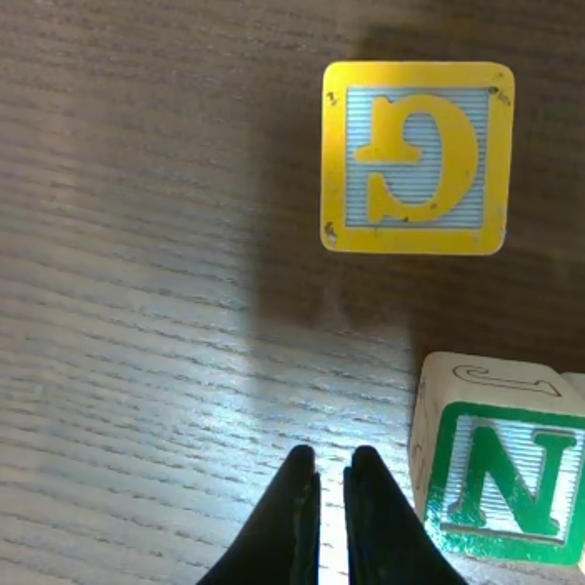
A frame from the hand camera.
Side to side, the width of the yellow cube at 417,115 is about 3.0 centimeters.
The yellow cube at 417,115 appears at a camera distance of 8.6 centimeters.
